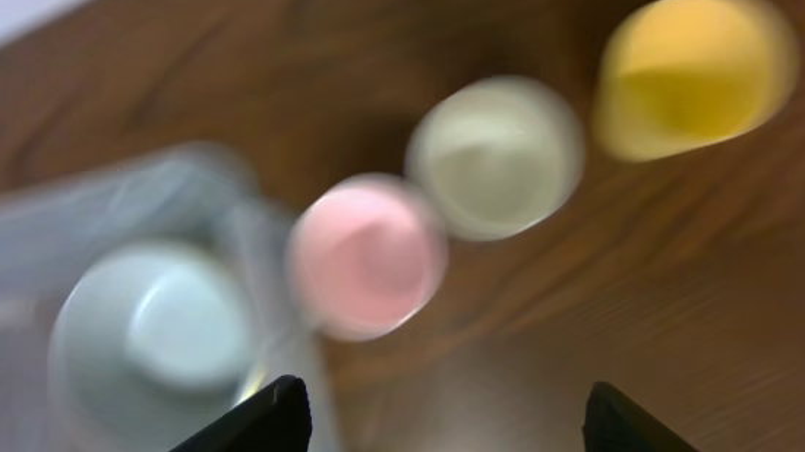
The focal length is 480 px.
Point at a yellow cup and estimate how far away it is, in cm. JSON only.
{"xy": [700, 66], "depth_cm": 24.8}
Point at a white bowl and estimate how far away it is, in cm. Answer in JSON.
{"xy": [154, 354], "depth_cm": 31.9}
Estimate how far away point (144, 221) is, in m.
0.261
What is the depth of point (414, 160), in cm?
32.6
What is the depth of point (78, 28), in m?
0.358
